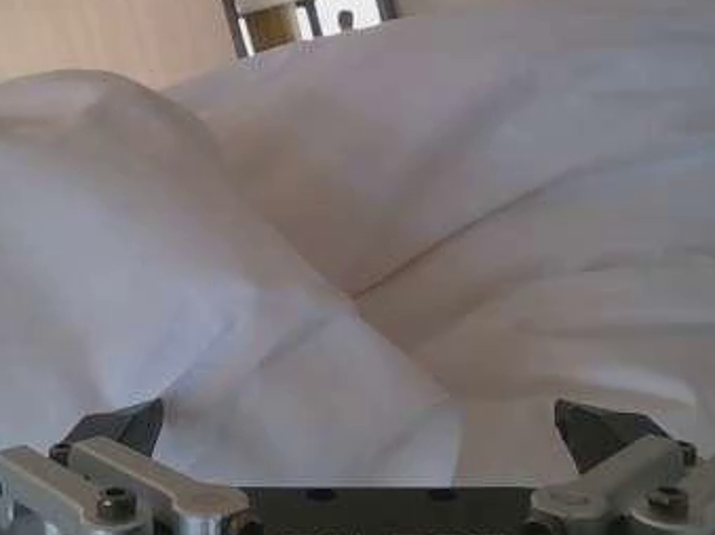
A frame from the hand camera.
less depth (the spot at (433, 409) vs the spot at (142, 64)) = The spot at (433, 409)
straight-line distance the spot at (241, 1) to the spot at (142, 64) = 0.58 m
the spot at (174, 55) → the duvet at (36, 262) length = 3.66 m
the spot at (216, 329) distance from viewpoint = 0.21 m
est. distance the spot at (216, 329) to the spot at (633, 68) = 0.36 m
